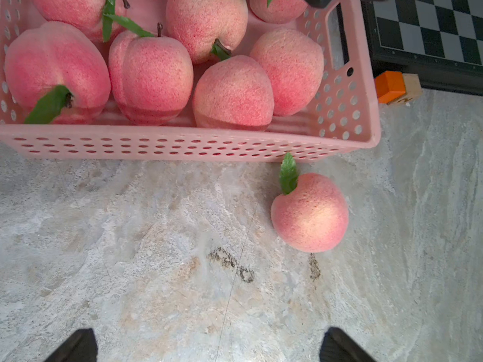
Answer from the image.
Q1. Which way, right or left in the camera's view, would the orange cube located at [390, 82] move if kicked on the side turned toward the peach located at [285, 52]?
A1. right

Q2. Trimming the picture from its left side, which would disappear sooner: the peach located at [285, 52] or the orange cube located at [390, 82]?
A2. the peach

